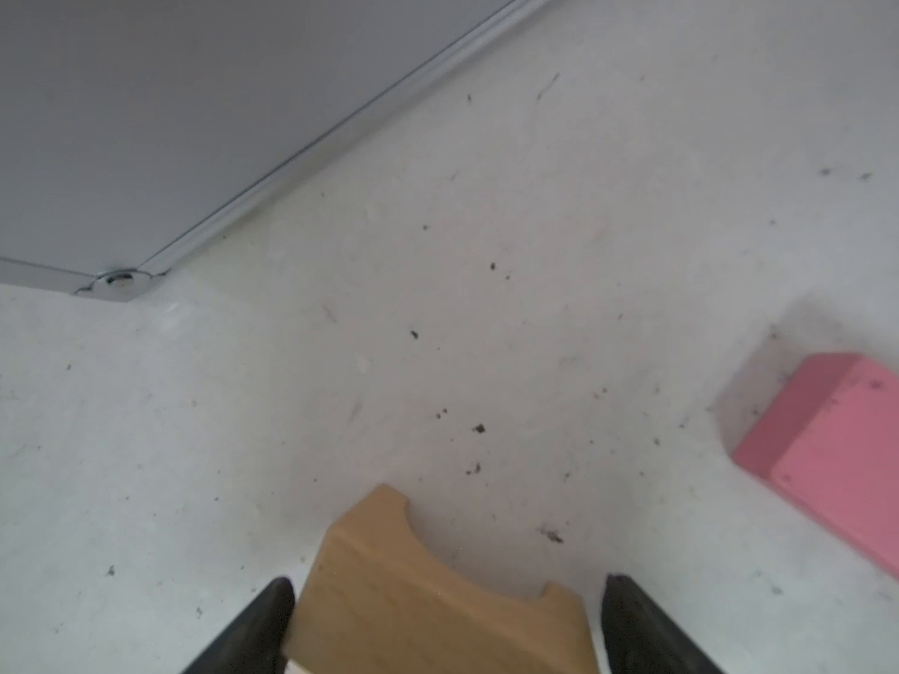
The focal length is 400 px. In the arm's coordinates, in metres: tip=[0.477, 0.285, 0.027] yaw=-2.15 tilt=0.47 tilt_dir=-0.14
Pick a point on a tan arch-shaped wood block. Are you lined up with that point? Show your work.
Tan arch-shaped wood block: at (407, 637)
Where the gripper would land: (445, 601)
Error right in the picture ≈ -0.004 m
Error up in the picture ≈ 0.003 m
Picture right, in the arm's axes = (cos(yaw), sin(yaw)) = (cos(-2.15), sin(-2.15)) = (-0.547, -0.837)
Picture up, in the arm's axes = (-sin(yaw), cos(yaw)) = (0.837, -0.547)
Move = error right * picture right + error up * picture up = -0.004 * (-0.547, -0.837) + 0.003 * (0.837, -0.547) = (0.005, 0.002) m
New position = tip + move = (0.477, 0.285) + (0.005, 0.002) = (0.482, 0.287) m
Length of the move = sqrt(0.005^2 + 0.002^2) = 0.005 m
Lined up (within 0.02 m)? 0.005 < 0.02, so yes
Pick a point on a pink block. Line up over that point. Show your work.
Pink block: at (877, 460)
Where the gripper would land: (445, 601)
Error right in the picture ≈ 0.084 m
Error up in the picture ≈ 0.036 m
Picture right, in the arm's axes = (cos(yaw), sin(yaw)) = (cos(-2.15), sin(-2.15)) = (-0.547, -0.837)
Picture up, in the arm's axes = (-sin(yaw), cos(yaw)) = (0.837, -0.547)
Move = error right * picture right + error up * picture up = 0.084 * (-0.547, -0.837) + 0.036 * (0.837, -0.547) = (-0.016, -0.090) m
New position = tip + move = (0.477, 0.285) + (-0.016, -0.090) = (0.461, 0.195) m
Length of the move = sqrt((-0.016)^2 + (-0.090)^2) = 0.091 m
Lined up before the move (within 0.02 m)? 0.091 >= 0.02, so no
